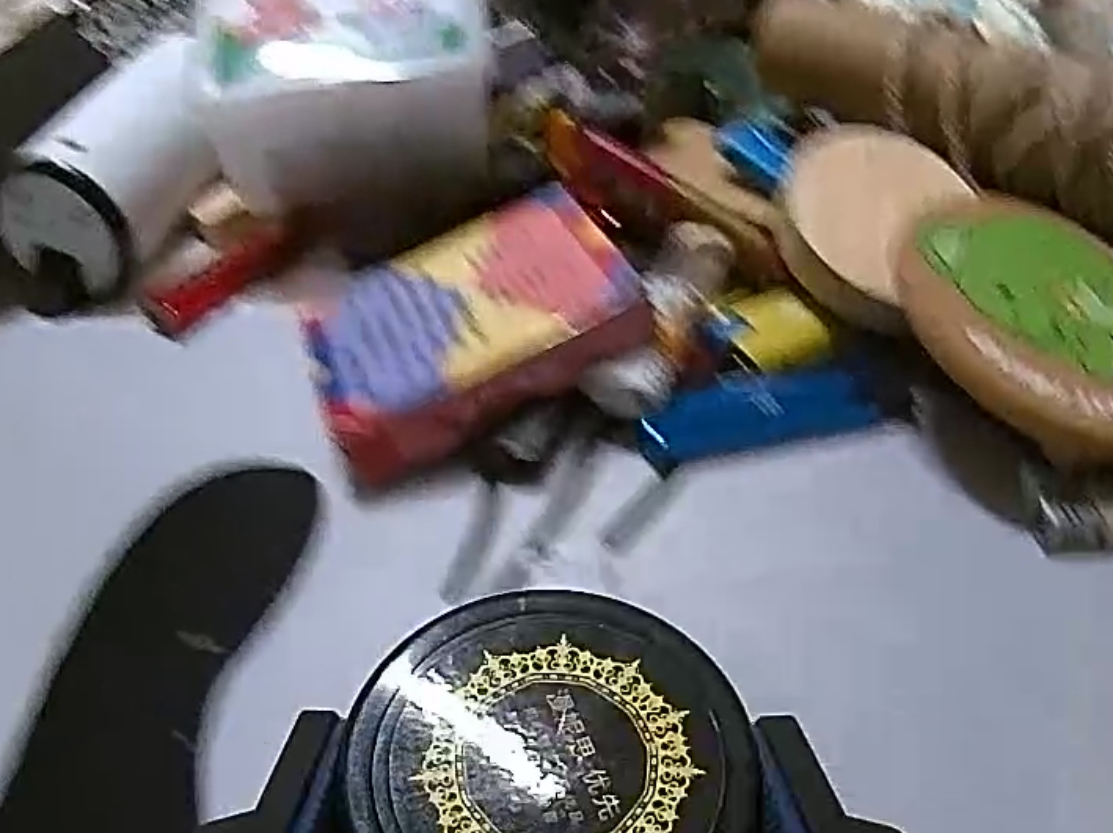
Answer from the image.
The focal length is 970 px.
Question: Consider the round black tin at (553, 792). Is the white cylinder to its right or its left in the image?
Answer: left

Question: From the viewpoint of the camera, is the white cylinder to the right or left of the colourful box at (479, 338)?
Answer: left

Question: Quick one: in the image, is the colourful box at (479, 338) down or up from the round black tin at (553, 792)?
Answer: up

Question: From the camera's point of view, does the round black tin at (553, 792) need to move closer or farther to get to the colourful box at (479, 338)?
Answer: farther

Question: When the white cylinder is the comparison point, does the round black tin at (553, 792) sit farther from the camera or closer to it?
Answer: closer

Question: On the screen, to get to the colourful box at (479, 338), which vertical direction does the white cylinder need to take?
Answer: down

